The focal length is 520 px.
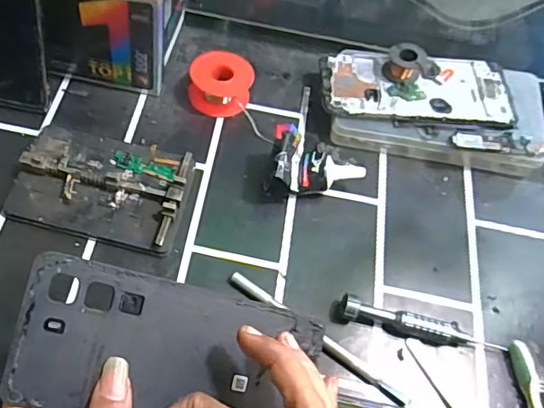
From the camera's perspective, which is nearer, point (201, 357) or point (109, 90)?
point (201, 357)

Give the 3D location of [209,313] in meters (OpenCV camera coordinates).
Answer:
(-0.035, 0.058, 0.268)

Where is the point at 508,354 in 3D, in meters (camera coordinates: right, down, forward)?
(0.155, 0.104, 0.379)

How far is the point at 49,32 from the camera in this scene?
432mm

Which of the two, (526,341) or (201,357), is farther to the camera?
(526,341)

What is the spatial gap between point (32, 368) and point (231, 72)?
0.304m

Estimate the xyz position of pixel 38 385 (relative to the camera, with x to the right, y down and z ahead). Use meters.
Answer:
(-0.110, 0.085, 0.223)

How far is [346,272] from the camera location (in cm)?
39.5

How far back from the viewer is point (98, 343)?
0.239 m

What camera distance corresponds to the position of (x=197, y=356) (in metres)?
0.264

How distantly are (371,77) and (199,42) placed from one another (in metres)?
0.164

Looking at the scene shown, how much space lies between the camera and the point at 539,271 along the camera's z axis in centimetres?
42.7

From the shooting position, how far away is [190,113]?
1.476ft

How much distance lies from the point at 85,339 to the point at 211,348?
0.218 feet

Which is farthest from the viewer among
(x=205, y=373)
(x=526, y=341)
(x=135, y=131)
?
(x=135, y=131)

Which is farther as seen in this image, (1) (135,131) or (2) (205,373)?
(1) (135,131)

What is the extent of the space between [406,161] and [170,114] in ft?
0.667

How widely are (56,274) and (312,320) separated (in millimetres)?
146

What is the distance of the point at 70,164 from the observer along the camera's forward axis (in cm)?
37.8

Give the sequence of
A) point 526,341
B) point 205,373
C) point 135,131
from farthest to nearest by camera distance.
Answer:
point 135,131 > point 526,341 > point 205,373

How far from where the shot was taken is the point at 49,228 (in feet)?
1.178

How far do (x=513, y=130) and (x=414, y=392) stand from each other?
9.34 inches

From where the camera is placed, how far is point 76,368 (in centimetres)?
23.3
